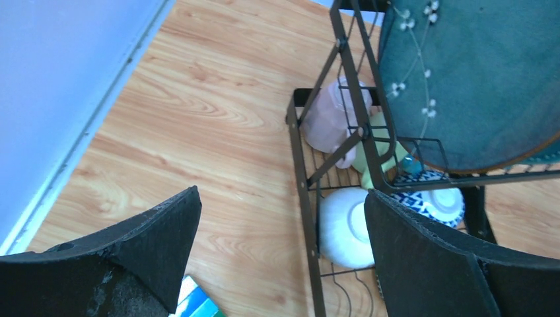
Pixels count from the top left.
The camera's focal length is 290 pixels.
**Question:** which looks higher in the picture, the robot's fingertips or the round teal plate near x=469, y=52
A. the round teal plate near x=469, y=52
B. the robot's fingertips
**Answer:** A

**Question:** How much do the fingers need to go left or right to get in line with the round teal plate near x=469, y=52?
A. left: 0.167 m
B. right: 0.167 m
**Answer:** B

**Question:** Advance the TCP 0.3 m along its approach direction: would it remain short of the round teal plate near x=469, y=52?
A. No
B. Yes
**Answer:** A

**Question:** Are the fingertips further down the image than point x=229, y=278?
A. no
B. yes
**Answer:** A

